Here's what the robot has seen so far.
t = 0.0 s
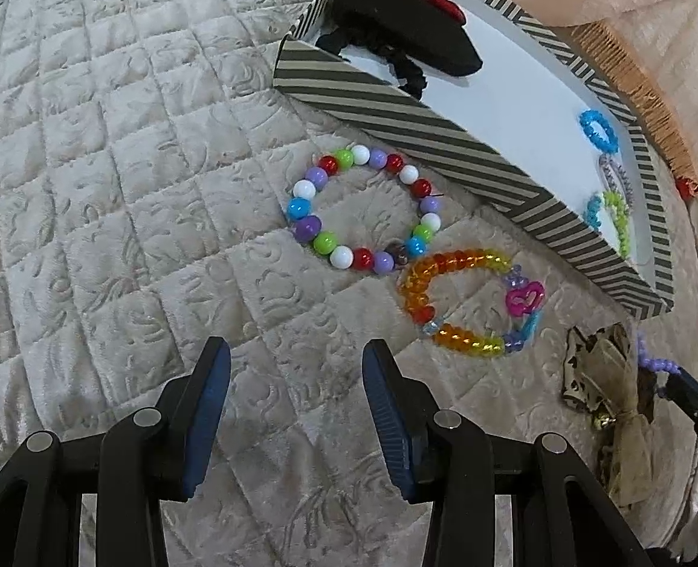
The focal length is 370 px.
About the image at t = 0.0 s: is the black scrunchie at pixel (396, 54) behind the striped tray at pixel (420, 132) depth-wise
Yep
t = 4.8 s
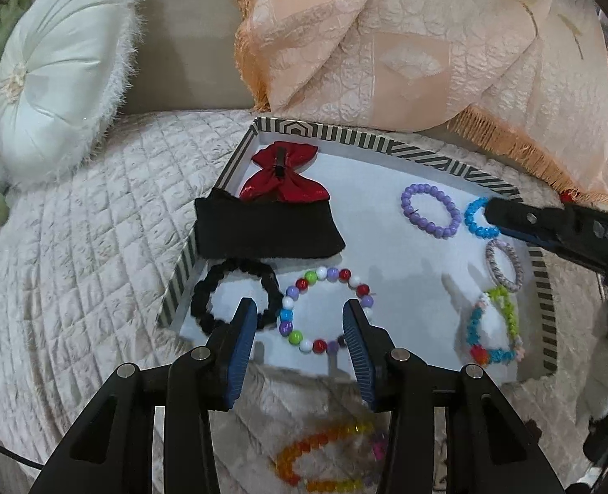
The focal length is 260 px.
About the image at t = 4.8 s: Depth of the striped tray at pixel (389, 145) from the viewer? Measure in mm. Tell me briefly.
Roughly 248 mm from the viewpoint.
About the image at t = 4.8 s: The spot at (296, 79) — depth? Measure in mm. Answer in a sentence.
It's about 275 mm away.
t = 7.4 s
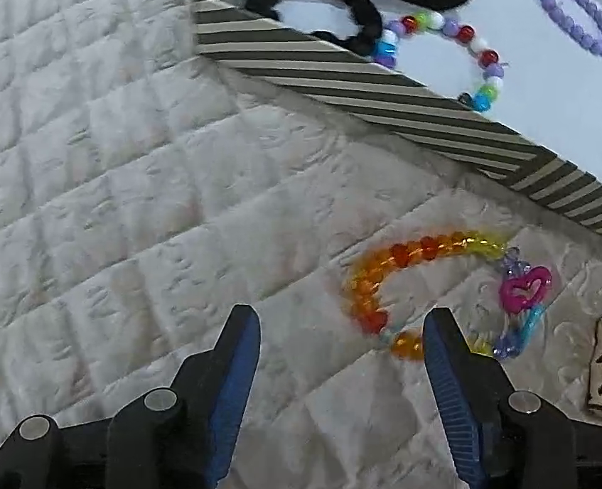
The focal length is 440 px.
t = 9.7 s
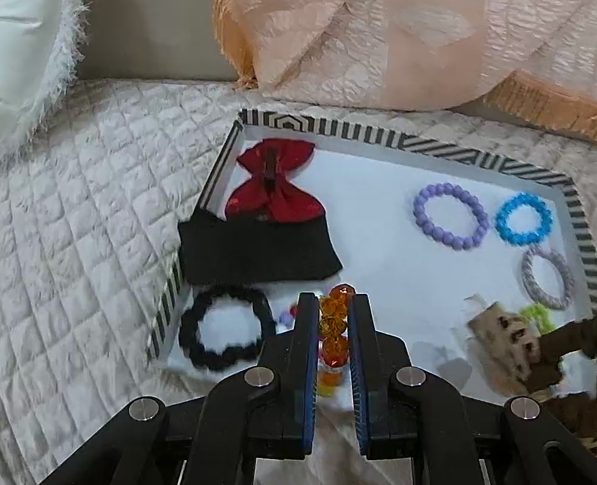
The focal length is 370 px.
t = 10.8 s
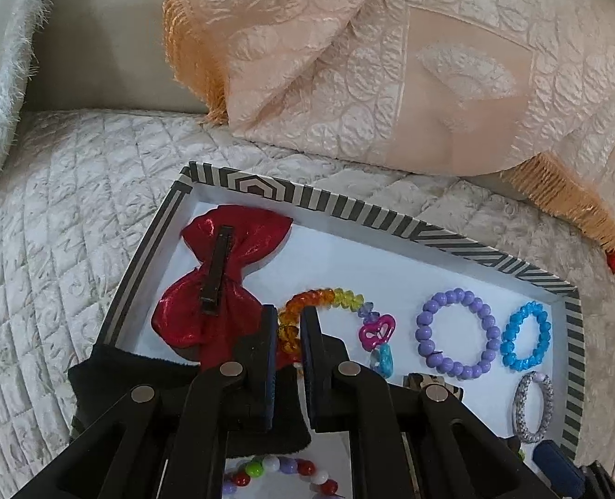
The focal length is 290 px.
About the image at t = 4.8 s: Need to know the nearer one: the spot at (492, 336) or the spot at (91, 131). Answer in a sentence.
Pretty sure it's the spot at (492, 336).
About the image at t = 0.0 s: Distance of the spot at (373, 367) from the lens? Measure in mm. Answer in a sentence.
The camera is 110 mm from the spot at (373, 367).
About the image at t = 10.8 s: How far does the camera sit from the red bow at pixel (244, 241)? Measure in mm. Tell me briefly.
Close to 158 mm.
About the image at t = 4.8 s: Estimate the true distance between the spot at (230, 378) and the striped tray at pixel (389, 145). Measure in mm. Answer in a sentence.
My estimate is 258 mm.
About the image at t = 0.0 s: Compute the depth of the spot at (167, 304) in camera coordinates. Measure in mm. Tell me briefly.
Approximately 125 mm.
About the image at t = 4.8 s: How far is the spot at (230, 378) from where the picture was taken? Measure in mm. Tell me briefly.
71 mm.
